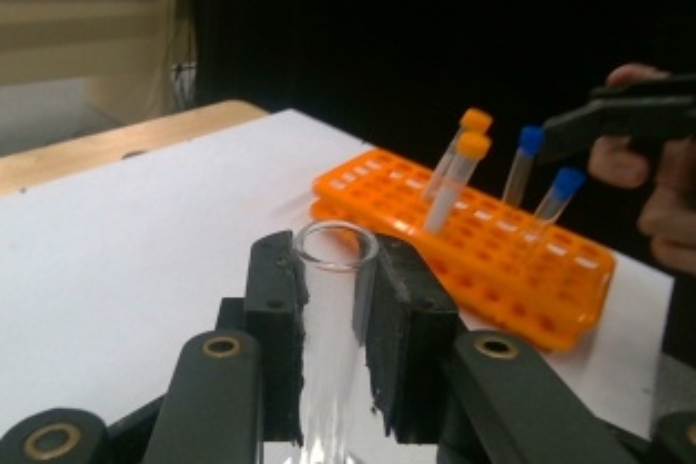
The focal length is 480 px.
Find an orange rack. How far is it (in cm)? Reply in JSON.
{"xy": [526, 274], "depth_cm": 36.1}
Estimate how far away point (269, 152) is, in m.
0.569
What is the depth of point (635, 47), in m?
0.839
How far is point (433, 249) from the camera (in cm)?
37.6
